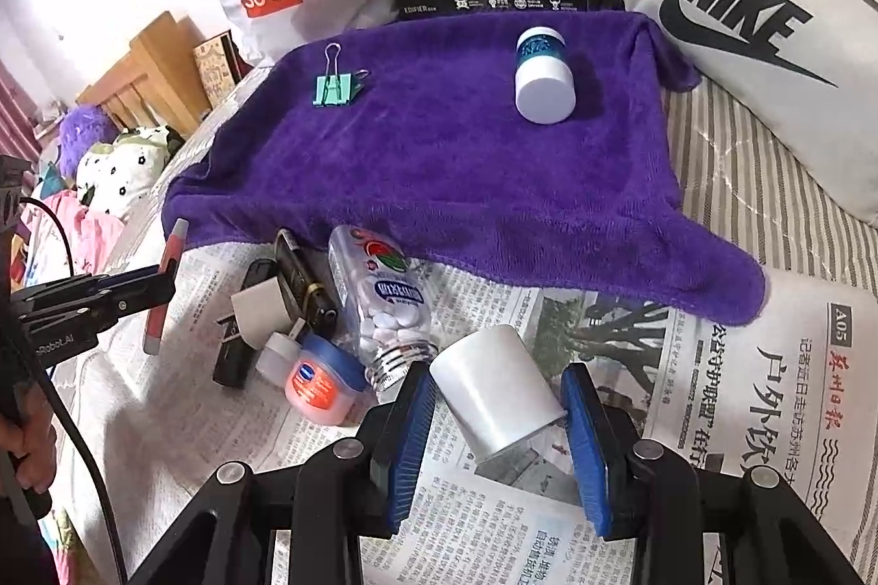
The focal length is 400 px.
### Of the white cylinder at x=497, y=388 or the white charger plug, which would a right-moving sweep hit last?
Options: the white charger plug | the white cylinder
the white cylinder

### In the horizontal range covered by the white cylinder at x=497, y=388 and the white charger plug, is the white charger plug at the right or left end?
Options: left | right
left

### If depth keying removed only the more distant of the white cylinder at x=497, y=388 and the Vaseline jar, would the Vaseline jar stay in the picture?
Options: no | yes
no

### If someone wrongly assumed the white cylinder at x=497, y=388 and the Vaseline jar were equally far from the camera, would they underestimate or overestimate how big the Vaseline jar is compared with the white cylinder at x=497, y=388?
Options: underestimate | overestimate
underestimate

